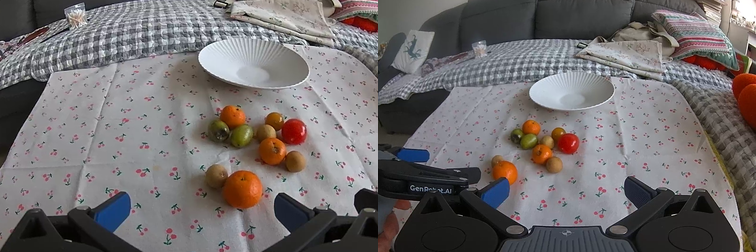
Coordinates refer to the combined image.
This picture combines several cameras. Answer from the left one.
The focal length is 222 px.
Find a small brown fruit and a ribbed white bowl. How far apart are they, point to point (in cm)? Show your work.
Small brown fruit: at (216, 176), depth ≈ 24.4 cm
Ribbed white bowl: at (253, 64), depth ≈ 44.3 cm
Gap across the image ≈ 22.2 cm
Depth gap = 44.3 - 24.4 = 19.9 cm
Straight-line distance = √(gap across the image² + depth gap²) = √(22.2² + 19.9²) = 29.8 cm
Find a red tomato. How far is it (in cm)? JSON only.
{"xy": [293, 131], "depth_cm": 28.4}
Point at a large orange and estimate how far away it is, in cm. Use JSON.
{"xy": [242, 189], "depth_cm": 21.7}
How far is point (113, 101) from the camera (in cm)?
37.5
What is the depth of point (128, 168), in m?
0.277
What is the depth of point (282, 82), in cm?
37.8
